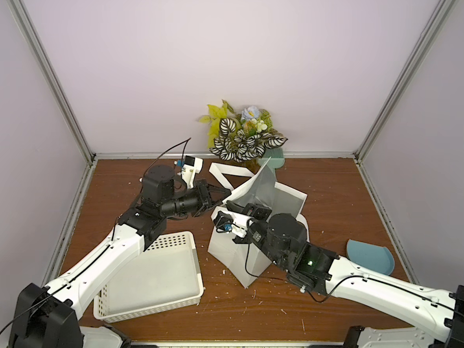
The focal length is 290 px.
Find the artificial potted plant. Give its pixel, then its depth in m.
(244, 136), 0.947 m
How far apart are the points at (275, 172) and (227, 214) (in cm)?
61.7
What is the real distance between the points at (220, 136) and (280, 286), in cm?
51.0
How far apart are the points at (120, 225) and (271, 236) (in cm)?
29.6
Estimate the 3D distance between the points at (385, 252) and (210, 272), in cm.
58.2
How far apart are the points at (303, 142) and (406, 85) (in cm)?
39.7
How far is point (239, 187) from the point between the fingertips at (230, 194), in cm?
3.6
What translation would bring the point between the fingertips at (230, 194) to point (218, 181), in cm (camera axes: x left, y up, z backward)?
3.0, 3.2, -3.0
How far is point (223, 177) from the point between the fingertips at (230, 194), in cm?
6.4
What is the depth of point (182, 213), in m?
0.66
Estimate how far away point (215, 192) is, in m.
0.72
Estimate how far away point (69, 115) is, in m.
1.07
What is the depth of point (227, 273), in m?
0.90
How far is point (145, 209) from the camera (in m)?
0.62
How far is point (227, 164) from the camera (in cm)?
79.4
